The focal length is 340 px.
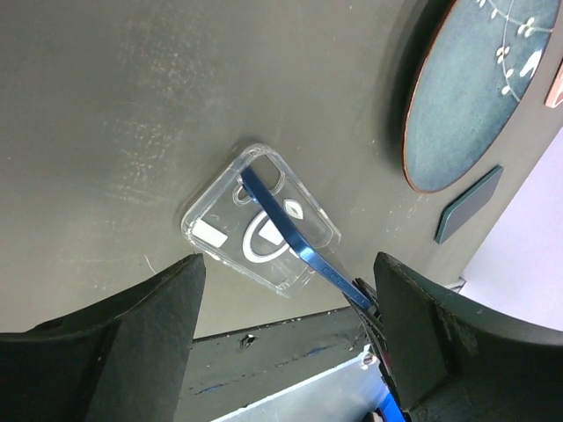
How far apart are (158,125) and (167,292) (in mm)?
91

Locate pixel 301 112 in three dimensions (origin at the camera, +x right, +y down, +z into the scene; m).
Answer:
(0.009, -0.061, 0.213)

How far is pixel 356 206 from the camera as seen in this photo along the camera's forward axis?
0.314 meters

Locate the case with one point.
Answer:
(260, 220)

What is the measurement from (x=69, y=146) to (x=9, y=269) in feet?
0.209

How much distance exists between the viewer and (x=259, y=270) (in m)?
0.270

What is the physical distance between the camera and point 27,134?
131 mm

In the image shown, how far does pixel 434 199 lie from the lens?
420 mm

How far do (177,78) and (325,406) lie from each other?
0.590 meters

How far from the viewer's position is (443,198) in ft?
1.445

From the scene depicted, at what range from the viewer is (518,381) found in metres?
0.056

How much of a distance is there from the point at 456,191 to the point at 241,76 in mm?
382

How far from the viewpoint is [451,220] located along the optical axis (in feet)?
1.568

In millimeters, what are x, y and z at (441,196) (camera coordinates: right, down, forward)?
(196, -19, 432)

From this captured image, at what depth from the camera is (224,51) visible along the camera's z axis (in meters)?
0.163

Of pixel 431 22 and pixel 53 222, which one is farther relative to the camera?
pixel 431 22

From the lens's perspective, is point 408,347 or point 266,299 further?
point 266,299

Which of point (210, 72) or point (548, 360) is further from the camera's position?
point (210, 72)

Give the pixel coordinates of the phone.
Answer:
[276,232]
